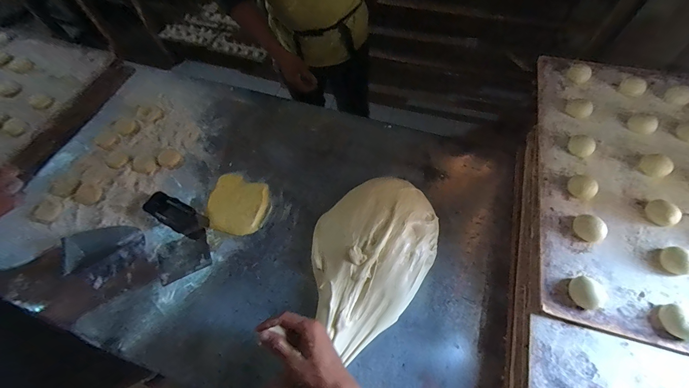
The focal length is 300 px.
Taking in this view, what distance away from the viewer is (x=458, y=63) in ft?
5.640

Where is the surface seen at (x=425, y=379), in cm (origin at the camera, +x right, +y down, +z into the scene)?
(12.6, 28.7, 46.9)

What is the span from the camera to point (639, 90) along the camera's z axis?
0.656 m

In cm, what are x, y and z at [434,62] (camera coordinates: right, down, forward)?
(50.4, -74.1, 170.2)

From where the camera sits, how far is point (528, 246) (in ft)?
1.715

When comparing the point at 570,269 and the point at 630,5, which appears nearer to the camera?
the point at 570,269

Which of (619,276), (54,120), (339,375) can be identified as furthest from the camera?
(54,120)

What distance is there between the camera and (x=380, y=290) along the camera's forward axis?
1.665ft

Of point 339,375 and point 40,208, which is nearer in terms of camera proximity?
point 339,375

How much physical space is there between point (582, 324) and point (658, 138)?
0.433 metres

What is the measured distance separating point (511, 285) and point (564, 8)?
1710mm

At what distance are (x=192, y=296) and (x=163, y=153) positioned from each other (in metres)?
0.362

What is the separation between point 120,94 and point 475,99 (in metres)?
1.755

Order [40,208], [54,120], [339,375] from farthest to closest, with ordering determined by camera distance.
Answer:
[54,120] > [40,208] > [339,375]

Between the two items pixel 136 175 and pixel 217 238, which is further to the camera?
pixel 136 175

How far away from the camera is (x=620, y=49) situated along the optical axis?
1097 mm

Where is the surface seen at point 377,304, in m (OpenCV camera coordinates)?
(0.055, 0.183, 0.500)

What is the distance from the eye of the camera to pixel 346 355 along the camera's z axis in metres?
0.470

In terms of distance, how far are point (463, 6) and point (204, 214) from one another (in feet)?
5.188

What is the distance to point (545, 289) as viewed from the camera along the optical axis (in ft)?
1.520

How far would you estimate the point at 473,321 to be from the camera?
508 millimetres

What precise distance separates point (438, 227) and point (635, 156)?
0.408m

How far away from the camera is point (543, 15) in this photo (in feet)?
5.117
